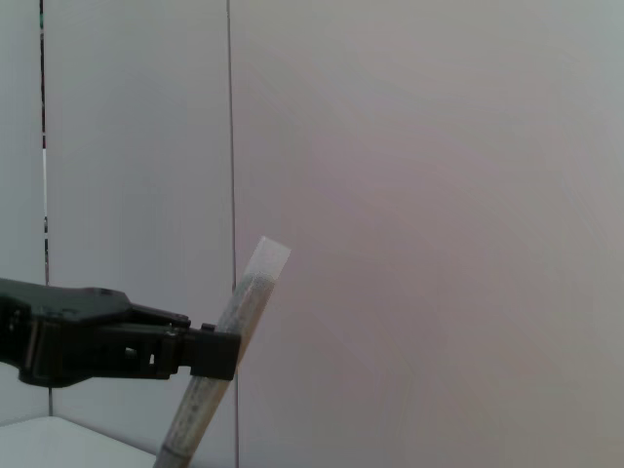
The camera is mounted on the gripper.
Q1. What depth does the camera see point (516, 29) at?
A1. The camera is 43.2 centimeters from point (516, 29).

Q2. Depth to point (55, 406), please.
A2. Roughly 89.1 centimeters.

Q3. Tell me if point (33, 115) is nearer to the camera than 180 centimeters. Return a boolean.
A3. true

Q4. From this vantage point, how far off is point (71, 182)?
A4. About 83.9 centimeters from the camera.

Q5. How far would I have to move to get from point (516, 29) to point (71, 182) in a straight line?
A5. About 64.2 centimeters, straight-line.

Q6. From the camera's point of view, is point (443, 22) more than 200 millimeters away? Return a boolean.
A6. true

